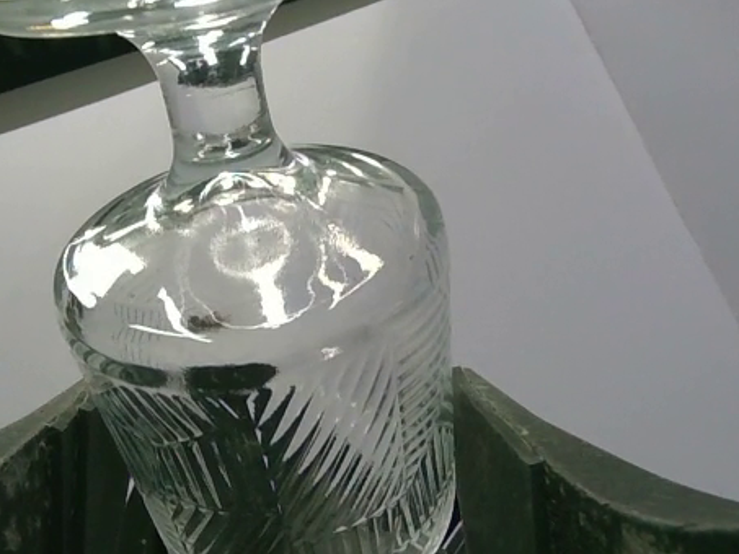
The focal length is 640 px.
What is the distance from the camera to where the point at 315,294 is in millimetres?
98

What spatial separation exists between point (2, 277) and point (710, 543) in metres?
0.702

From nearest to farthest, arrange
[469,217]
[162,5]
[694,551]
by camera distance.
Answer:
1. [694,551]
2. [162,5]
3. [469,217]

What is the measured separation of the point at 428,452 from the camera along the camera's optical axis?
0.399ft

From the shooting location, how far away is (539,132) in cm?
76.0

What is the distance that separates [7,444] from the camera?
0.092 metres

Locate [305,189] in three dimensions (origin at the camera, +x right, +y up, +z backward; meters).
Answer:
(-0.011, 0.015, -0.113)

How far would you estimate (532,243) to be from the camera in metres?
0.731

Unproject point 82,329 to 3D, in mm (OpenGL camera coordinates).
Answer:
(-48, -9, -103)

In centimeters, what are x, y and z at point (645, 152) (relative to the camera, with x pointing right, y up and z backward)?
(32.0, 14.5, -77.8)

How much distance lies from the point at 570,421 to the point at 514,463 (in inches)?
25.42

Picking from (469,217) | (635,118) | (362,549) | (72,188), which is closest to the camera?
(362,549)

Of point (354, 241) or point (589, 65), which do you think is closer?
point (354, 241)

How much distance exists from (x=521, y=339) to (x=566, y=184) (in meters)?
0.189

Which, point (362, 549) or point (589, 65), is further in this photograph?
point (589, 65)

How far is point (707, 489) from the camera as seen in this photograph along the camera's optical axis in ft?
2.328

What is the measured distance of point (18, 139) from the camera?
0.655m

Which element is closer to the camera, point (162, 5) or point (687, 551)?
point (687, 551)

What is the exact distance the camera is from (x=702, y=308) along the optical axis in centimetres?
75.2

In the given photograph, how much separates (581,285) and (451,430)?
0.639m

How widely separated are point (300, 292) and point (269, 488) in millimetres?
33

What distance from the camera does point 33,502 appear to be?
88mm

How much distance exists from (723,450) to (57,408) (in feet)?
2.537
